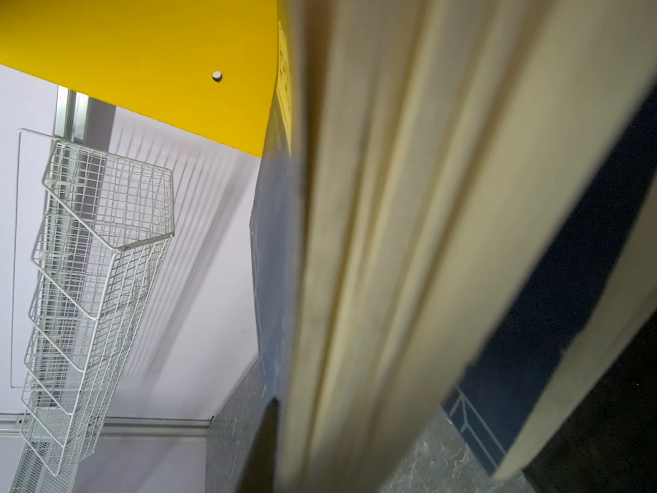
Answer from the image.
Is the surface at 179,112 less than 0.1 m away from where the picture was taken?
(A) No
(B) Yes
(A) No

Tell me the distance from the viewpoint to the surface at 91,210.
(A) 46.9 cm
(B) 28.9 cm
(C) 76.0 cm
(A) 46.9 cm

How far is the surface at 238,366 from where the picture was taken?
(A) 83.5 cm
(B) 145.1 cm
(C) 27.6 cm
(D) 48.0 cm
(A) 83.5 cm

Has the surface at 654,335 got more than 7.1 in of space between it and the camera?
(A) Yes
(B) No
(B) No

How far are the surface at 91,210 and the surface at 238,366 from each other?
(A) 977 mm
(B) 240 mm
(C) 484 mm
(C) 484 mm

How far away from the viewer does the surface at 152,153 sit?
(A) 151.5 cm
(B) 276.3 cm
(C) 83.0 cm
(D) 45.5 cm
(D) 45.5 cm

